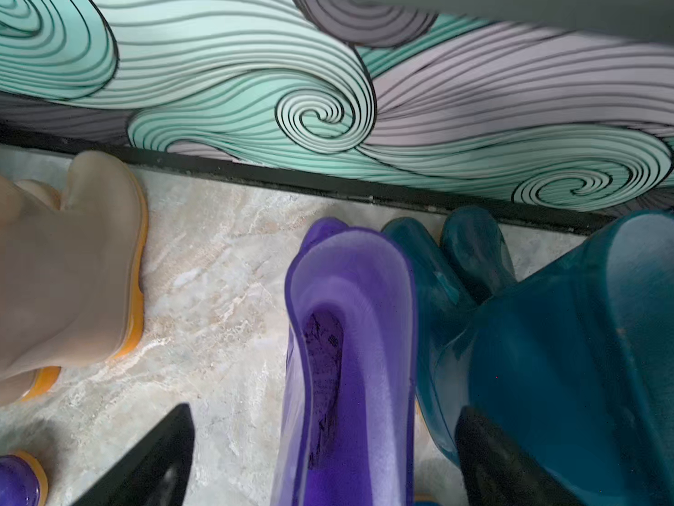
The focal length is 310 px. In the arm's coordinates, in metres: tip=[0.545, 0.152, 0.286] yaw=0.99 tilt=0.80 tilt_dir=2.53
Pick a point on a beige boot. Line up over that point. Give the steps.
Beige boot: at (7, 289)
Spot straight below the gripper: (314, 379)
Offset right in the picture ~ -0.211 m
Offset up in the picture ~ 0.058 m
Picture right, in the arm's axes = (cos(yaw), sin(yaw)) = (cos(0.99), sin(0.99)) = (0.549, 0.836)
Picture up, in the arm's axes = (-sin(yaw), cos(yaw)) = (-0.836, 0.549)
Move = offset right * picture right + offset up * picture up = -0.211 * (0.549, 0.836) + 0.058 * (-0.836, 0.549) = (-0.164, -0.145) m
Goal = tip + move = (0.545, 0.152) + (-0.164, -0.145) = (0.381, 0.007) m
Distance to move = sqrt((-0.164)**2 + (-0.145)**2) = 0.219 m
Lined up already (within 0.02 m)? 0.219 >= 0.02, so no
